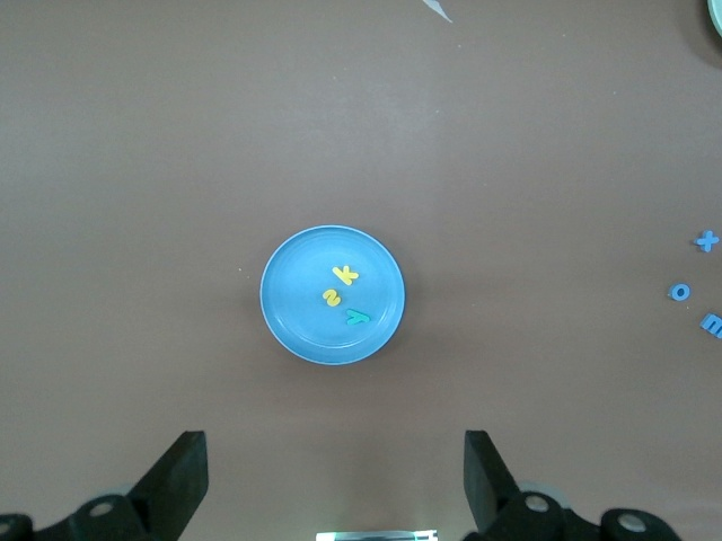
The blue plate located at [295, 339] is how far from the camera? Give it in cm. 62.2
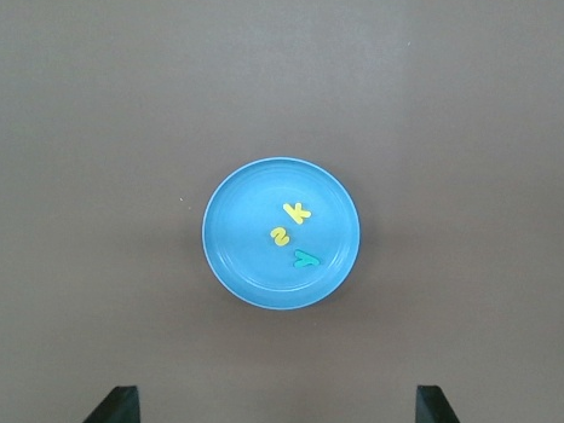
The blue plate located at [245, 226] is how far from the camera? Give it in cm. 61.0
